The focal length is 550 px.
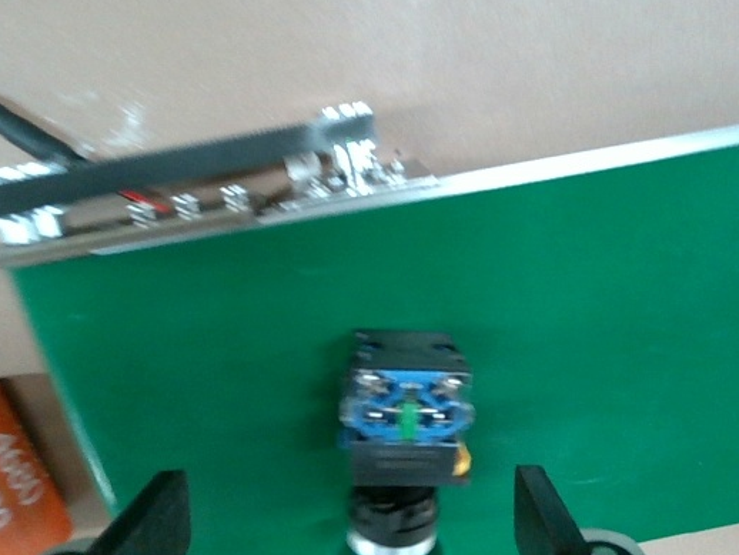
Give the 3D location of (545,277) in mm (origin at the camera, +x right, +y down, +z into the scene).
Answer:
(56, 0, 175)

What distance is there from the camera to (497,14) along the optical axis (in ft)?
0.704

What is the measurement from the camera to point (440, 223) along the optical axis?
168mm

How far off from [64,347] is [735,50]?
0.920 ft

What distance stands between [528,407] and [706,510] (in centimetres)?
8.6

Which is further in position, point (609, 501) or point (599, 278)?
point (609, 501)

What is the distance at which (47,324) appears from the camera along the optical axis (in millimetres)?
176

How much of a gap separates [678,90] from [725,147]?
79mm

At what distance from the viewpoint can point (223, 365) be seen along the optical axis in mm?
181

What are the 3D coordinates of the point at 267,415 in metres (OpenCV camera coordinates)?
(-0.034, 0.046, 0.187)

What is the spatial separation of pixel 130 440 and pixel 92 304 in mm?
50

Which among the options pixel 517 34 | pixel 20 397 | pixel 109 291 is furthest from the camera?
pixel 20 397

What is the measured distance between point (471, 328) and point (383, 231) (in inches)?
1.72

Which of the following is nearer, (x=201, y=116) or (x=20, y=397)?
(x=201, y=116)

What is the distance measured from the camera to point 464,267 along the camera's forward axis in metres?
0.173

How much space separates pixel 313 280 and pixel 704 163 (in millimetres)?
126

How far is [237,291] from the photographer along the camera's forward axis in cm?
17.3

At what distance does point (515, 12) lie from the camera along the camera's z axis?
8.45 inches

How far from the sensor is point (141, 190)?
0.172 meters

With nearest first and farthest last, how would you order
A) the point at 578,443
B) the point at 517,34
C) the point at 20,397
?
the point at 578,443
the point at 517,34
the point at 20,397

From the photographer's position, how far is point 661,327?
0.182 metres

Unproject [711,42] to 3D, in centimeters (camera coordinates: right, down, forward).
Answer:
(14.2, -9.8, 22.2)

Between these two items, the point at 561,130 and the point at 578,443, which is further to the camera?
the point at 561,130
